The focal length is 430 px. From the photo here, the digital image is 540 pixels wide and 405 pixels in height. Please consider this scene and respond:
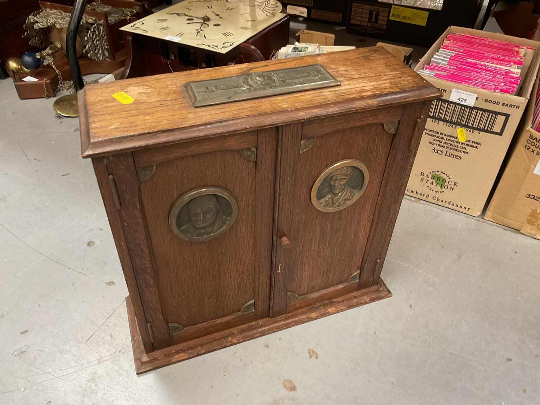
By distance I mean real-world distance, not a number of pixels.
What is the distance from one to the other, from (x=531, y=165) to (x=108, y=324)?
1.77m

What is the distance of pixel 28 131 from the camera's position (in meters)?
2.43

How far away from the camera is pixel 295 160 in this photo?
113 cm

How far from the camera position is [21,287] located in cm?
166

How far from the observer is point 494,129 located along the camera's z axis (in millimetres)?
1771

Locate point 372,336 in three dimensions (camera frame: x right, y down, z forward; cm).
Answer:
(37, 48, 155)

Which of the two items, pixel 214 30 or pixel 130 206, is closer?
pixel 130 206

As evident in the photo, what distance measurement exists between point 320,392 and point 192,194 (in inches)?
31.2

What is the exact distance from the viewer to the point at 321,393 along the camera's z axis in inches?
54.7

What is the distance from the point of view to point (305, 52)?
2.13 metres

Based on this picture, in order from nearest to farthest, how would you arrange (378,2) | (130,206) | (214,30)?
1. (130,206)
2. (214,30)
3. (378,2)

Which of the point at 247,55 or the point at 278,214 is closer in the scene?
the point at 278,214

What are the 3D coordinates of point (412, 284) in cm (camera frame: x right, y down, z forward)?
(57, 33, 173)

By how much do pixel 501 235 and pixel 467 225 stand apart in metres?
0.15

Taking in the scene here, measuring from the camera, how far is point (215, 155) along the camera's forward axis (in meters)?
1.05

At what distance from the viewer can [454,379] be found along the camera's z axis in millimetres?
1434

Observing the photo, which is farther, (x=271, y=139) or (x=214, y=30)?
(x=214, y=30)

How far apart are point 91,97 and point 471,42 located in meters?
1.75

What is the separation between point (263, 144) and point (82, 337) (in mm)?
999

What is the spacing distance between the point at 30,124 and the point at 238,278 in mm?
1831

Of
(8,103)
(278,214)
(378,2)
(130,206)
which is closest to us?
(130,206)

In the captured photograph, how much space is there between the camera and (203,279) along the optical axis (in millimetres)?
1310

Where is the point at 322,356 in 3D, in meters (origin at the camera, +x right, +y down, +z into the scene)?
(0.18, 0.53, 1.49)
